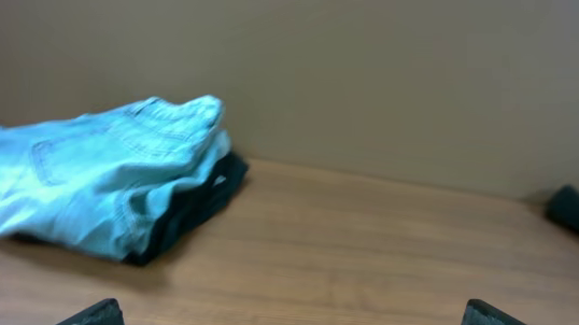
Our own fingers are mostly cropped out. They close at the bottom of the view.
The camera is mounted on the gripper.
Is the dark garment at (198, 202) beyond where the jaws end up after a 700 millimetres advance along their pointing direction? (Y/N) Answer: N.
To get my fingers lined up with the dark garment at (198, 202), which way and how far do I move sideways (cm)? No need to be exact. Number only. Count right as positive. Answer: -12
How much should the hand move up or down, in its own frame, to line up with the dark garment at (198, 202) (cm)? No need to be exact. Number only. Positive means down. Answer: 12
